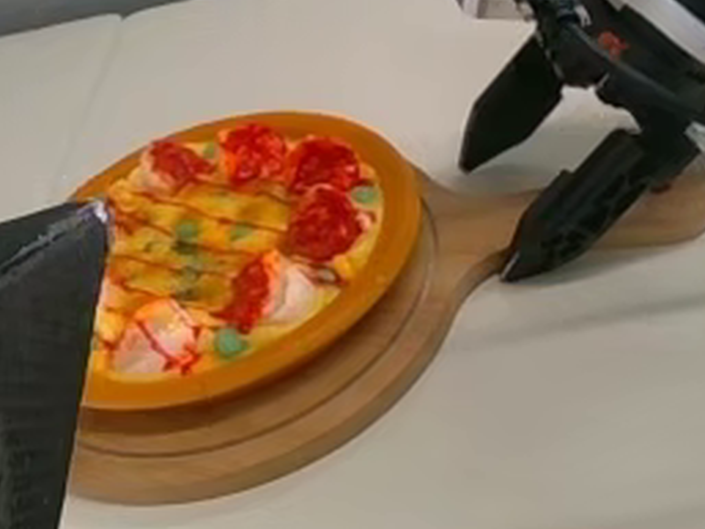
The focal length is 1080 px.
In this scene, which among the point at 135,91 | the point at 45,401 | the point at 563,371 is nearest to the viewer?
the point at 45,401

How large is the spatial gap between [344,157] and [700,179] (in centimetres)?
14.2

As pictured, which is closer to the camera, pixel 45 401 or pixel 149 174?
pixel 45 401

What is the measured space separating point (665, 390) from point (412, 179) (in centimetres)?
12.5

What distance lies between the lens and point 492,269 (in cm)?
42.0

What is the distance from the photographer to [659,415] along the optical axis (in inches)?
14.06

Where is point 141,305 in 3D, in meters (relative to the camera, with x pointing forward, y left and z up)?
(0.409, 0.078, -0.014)

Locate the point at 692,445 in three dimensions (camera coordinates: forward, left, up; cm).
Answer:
(34.5, -10.8, -5.7)

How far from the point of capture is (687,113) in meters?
0.358

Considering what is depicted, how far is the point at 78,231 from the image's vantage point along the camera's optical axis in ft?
0.301

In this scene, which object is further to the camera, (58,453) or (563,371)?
(563,371)

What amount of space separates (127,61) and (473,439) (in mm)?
391

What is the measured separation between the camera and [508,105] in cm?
44.0

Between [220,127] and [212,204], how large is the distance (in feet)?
0.167

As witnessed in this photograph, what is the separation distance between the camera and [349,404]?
376mm

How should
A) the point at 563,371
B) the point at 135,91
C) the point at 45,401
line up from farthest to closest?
the point at 135,91 > the point at 563,371 > the point at 45,401

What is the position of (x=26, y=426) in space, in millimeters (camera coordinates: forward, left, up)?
(81, 24, -12)

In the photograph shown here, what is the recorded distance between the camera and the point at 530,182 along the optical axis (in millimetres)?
459

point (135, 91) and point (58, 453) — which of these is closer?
point (58, 453)

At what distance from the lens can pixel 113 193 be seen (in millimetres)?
469

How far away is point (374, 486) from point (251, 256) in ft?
0.343

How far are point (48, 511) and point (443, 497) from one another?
277mm

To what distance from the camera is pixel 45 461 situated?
0.279 ft
